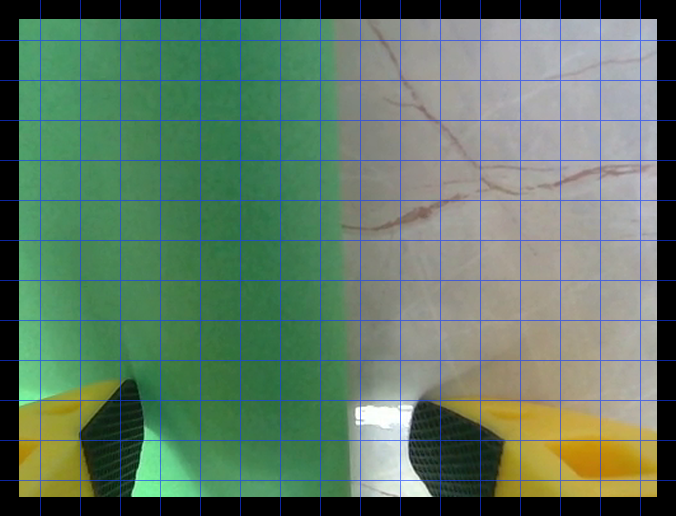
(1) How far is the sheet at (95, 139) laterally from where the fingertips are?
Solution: 1.1 inches to the left.
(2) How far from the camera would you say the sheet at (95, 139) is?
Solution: Roughly 2.8 inches.
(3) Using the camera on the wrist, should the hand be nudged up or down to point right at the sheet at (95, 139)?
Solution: Up.
